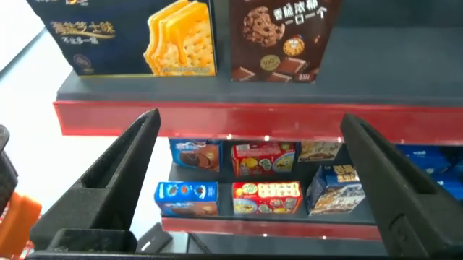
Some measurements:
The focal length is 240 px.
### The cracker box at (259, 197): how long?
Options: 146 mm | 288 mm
146 mm

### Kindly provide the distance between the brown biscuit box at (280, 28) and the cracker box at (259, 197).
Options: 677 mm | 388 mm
388 mm

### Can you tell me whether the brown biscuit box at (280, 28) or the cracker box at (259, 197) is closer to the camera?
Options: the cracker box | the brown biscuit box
the brown biscuit box

